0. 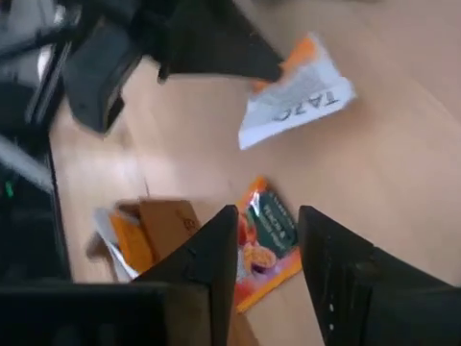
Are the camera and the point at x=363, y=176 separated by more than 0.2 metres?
No.
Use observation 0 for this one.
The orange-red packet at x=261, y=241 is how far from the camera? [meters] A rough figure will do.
Close to 0.21 metres.
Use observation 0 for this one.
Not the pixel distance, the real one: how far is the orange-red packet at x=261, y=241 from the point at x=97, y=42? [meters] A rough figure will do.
About 0.15 metres, straight-line.
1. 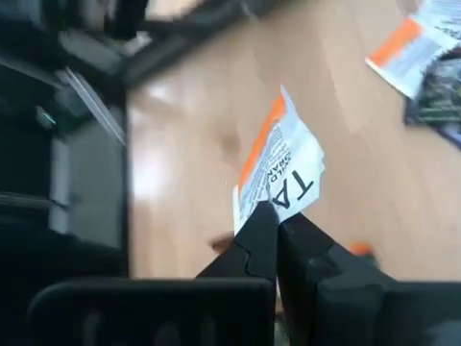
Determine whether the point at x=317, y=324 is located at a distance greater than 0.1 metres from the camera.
No.
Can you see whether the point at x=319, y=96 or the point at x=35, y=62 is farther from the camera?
The point at x=35, y=62 lies farther out.
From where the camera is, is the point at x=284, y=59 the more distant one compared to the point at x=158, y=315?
Yes.
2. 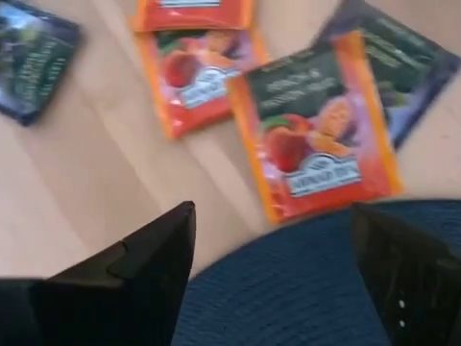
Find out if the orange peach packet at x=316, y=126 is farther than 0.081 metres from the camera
Yes.
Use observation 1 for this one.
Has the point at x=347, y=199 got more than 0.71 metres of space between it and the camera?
No.
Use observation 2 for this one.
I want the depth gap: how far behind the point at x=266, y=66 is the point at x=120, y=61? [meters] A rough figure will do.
The point at x=120, y=61 sits 0.03 metres further back.
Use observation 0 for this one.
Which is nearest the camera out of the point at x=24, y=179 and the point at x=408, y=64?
The point at x=408, y=64 is nearer the lens.
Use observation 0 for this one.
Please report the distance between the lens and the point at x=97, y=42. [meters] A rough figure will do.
The depth is 0.16 metres.
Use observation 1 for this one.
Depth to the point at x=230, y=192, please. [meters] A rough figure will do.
About 0.42 metres from the camera.
